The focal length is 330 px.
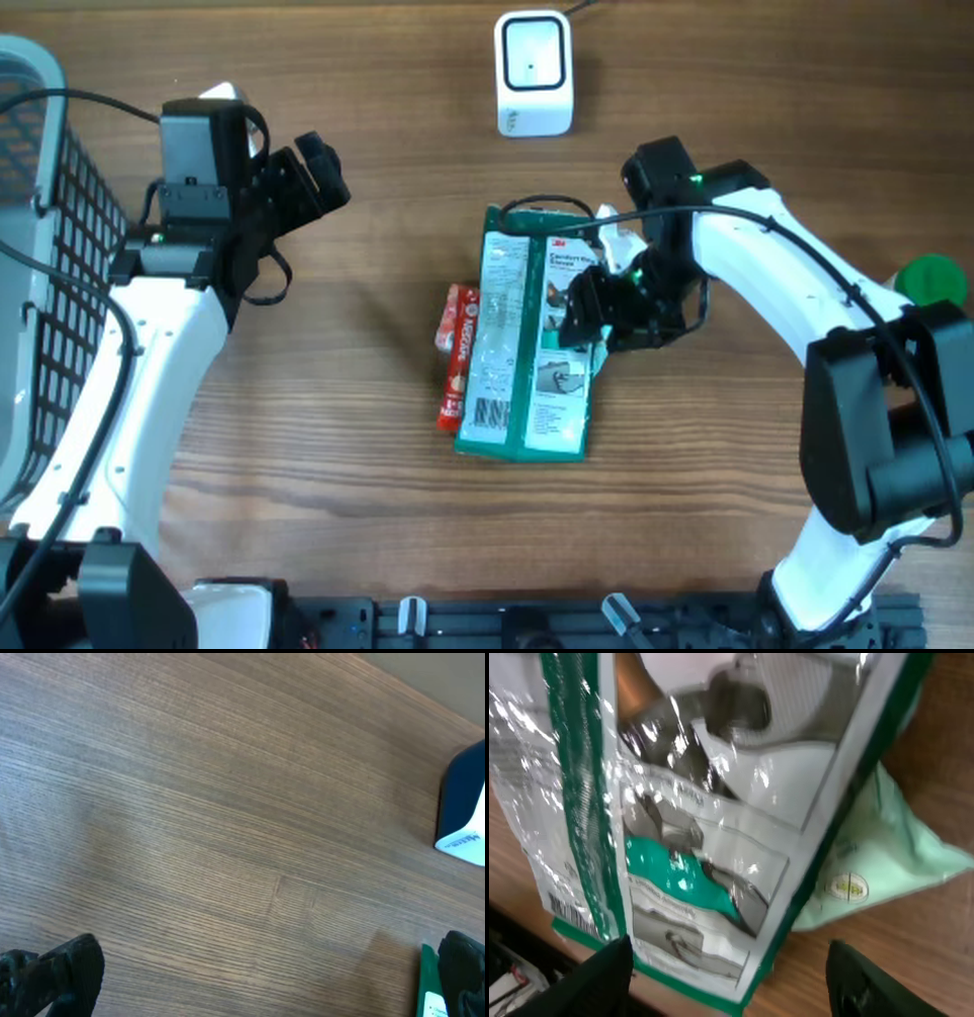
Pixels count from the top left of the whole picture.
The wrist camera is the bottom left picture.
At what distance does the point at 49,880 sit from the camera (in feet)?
0.820

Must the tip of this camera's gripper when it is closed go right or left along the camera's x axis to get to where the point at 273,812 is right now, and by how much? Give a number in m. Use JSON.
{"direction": "right", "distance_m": 0.021}

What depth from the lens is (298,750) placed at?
0.328m

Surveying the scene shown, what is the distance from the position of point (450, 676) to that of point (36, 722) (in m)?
0.423

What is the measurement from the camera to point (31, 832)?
255 millimetres

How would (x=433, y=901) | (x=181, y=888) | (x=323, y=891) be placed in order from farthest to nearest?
(x=433, y=901)
(x=323, y=891)
(x=181, y=888)

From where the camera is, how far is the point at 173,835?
0.279 m

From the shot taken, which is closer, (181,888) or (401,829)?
(181,888)

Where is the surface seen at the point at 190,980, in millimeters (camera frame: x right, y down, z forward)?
(-39, 111, 255)

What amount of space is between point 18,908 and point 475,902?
42.5cm

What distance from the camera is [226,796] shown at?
0.298 m

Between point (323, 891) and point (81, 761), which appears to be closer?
point (81, 761)

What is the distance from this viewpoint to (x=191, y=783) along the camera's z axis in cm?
29.3

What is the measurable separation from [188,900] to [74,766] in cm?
14.1

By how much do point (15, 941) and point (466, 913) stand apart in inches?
16.06

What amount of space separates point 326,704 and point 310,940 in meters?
0.245

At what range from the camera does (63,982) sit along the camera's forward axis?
80mm

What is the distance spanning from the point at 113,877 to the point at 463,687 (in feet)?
1.409

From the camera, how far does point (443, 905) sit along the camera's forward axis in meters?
0.327

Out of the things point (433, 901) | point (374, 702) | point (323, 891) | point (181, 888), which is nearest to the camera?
point (181, 888)

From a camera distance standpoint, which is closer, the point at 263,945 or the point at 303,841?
the point at 263,945

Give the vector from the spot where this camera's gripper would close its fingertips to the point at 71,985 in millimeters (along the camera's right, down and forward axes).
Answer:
(-49, 3, -12)

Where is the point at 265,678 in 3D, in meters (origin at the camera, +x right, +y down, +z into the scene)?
(0.024, -0.161, 0.338)

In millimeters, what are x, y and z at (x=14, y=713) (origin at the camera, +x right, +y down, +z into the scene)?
(-177, -95, 272)

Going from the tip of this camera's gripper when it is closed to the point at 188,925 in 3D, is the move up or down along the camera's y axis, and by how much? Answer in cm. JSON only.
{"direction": "down", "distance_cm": 3.8}

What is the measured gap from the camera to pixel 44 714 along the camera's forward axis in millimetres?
277

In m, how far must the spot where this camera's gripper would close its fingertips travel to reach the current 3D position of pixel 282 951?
0.195
